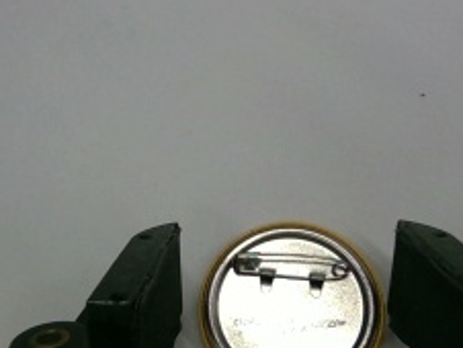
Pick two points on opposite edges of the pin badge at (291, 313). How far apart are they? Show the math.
Physical span ≈ 4.2 cm
Opposite edges: (203, 313), (382, 313)
Span in the image = 382 - 203 = 179 px
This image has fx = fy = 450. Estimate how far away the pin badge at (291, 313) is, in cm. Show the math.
Depth = focal length × physical span / span in the image = 450 × 4.2 / 179 = 10.6 cm
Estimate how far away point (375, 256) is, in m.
0.114
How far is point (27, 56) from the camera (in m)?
0.156
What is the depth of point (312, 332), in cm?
10.3
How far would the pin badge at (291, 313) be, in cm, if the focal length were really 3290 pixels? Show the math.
Depth = focal length × physical span / span in the image = 3290 × 4.2 / 179 = 77.2 cm
